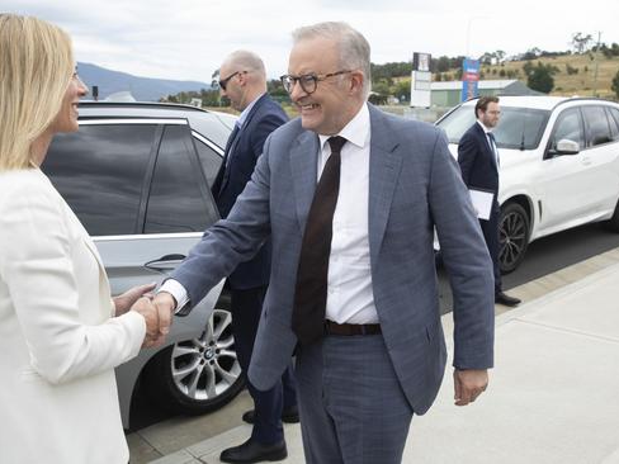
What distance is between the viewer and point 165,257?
11.0 ft

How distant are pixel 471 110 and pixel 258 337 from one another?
6.74 meters

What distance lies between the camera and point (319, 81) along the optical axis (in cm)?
207

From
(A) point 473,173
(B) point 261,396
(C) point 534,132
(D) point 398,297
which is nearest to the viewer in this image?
(D) point 398,297

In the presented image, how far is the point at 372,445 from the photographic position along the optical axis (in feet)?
7.18

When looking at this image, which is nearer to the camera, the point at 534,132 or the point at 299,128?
the point at 299,128

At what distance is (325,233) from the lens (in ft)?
6.94

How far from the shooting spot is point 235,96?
3.53 meters

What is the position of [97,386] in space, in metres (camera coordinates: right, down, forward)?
(-0.52, 0.37, 1.65)

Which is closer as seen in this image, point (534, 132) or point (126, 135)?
point (126, 135)

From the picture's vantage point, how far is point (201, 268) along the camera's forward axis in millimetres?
2308

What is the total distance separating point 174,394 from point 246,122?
153 centimetres

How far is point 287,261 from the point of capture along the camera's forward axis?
87.5 inches

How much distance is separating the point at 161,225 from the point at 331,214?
1.54 m

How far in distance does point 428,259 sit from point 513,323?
3612 millimetres

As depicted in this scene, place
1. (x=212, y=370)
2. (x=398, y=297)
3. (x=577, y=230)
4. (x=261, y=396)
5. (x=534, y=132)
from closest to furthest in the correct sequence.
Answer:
(x=398, y=297), (x=261, y=396), (x=212, y=370), (x=534, y=132), (x=577, y=230)

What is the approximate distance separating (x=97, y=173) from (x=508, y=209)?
4.80m

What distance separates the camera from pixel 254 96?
353 cm

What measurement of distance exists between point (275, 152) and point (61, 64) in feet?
2.91

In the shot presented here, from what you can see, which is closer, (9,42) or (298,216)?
(9,42)

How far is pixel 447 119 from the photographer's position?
8574mm

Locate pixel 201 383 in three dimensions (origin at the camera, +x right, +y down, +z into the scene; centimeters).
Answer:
(-63, 88, 393)

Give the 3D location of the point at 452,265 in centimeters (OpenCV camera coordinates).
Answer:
(46, 11, 221)
